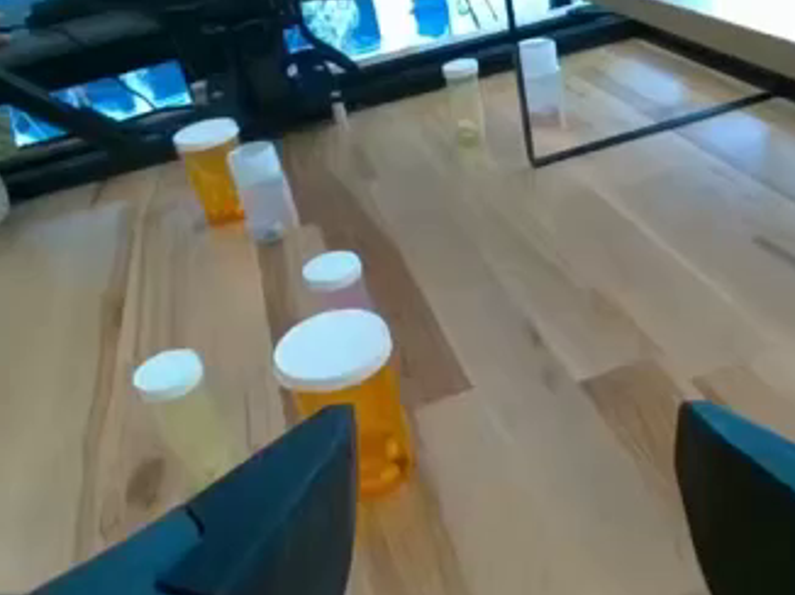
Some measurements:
the pale yellow bottle @ (171,374) vs the white cap @ (332,349) gripper proximity: The white cap
